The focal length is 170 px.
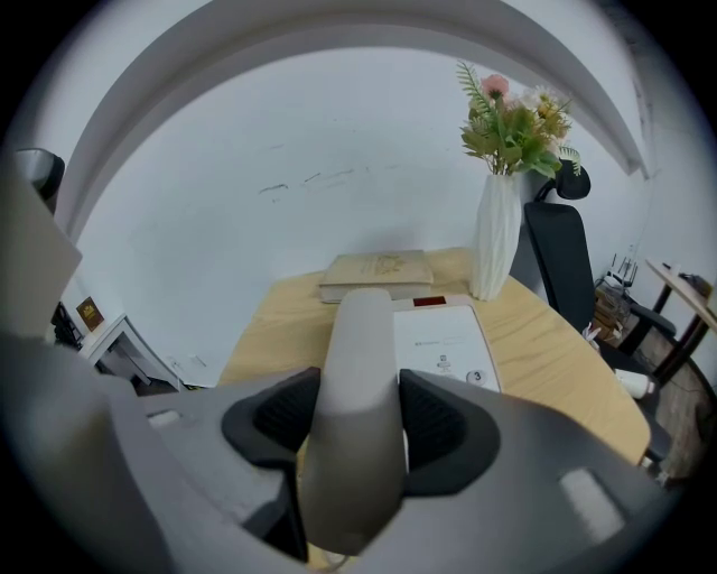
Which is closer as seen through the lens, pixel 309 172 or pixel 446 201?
pixel 309 172

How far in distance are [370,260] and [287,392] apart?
1.118ft

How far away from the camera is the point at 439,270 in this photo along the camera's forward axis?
15.42 inches

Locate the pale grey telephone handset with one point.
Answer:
[359,331]

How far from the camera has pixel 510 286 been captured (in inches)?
11.61

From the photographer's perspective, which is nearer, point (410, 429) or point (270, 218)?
point (410, 429)

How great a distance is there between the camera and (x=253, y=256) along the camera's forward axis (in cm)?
45.3

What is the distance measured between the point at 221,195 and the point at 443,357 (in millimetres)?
596

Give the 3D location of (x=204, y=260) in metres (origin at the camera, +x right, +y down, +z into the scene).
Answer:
(-0.506, -0.083, 0.436)

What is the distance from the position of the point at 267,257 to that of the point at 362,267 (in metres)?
0.297

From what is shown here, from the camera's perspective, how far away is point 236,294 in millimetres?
509

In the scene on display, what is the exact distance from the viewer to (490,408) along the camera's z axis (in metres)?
0.049

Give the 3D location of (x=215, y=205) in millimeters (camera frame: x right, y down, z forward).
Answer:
(-403, -226, 365)

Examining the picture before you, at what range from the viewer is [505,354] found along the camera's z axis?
180 mm

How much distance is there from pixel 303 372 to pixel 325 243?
40.4cm

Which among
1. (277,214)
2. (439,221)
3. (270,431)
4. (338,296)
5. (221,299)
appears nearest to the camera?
(270,431)

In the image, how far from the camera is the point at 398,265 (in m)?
0.348

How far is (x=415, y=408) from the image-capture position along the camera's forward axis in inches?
3.26
